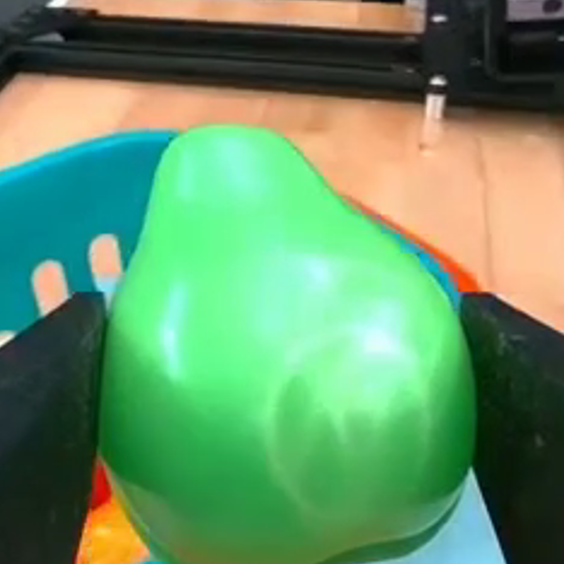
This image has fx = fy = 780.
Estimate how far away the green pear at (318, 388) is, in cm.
9.2
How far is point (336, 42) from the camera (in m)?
0.58
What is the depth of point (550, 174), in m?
0.46
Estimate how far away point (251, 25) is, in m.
0.61
